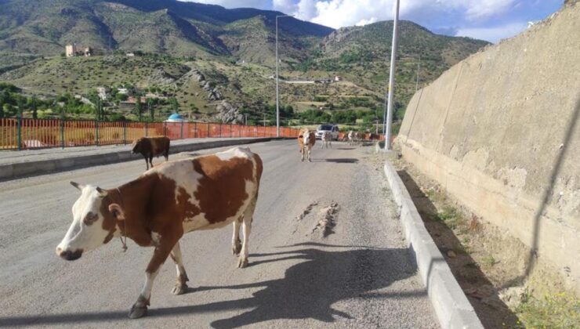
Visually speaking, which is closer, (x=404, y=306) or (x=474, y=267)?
(x=404, y=306)

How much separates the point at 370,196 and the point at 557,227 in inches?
252

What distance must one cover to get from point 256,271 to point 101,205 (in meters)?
2.25

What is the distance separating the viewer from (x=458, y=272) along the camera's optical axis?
5234mm

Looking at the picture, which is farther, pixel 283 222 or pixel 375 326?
pixel 283 222

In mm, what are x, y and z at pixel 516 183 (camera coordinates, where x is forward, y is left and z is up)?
(5508, -2907, -247)

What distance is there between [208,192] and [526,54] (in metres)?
5.43

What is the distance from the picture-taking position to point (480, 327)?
3.41 metres

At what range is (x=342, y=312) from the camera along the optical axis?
14.3 feet

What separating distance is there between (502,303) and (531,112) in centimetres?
274

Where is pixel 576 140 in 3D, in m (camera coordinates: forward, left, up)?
(4.48, -3.00, 0.25)

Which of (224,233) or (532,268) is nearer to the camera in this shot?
(532,268)

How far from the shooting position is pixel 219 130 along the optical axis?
40.8m

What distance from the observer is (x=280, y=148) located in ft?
90.2

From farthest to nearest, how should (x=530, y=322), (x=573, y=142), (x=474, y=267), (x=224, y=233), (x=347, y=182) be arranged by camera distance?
(x=347, y=182)
(x=224, y=233)
(x=474, y=267)
(x=573, y=142)
(x=530, y=322)

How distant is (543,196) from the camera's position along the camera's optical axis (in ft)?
15.7

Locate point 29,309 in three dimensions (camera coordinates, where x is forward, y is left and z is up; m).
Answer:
(4.29, 2.61, -1.45)

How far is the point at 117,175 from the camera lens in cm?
1312

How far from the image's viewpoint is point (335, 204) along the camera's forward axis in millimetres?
9594

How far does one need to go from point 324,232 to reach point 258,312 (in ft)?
10.1

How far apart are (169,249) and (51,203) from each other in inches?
233

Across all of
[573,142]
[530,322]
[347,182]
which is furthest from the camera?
[347,182]

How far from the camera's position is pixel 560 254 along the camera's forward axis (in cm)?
423
